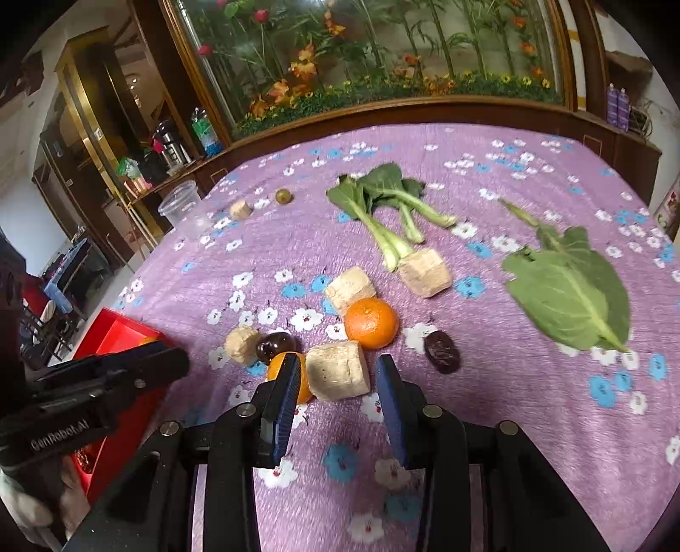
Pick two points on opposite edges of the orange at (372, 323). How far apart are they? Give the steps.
Physical size ≈ 3.4 cm
Opposite edges: (347, 310), (394, 336)
Size in the image = √((394 − 347)² + (336 − 310)²) = 54 px
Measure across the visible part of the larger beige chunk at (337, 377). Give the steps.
Physical size ≈ 3.2 cm
Opposite edges: (331, 343), (342, 399)
Size in the image = √((342 − 331)² + (399 − 343)²) = 57 px
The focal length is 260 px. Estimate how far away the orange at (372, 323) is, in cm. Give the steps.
Distance = focal length × physical size ÷ size in the image = 260 × 3.4 ÷ 54 = 16.4 cm
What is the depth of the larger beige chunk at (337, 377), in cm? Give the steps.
Distance = focal length × physical size ÷ size in the image = 260 × 3.2 ÷ 57 = 14.6 cm
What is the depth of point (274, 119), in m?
1.087
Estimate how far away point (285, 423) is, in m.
0.081
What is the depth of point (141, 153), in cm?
142.7
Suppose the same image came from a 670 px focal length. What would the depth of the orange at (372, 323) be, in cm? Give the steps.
Distance = focal length × physical size ÷ size in the image = 670 × 3.4 ÷ 54 = 42.2 cm
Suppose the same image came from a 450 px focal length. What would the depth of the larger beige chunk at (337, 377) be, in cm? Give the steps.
Distance = focal length × physical size ÷ size in the image = 450 × 3.2 ÷ 57 = 25.3 cm
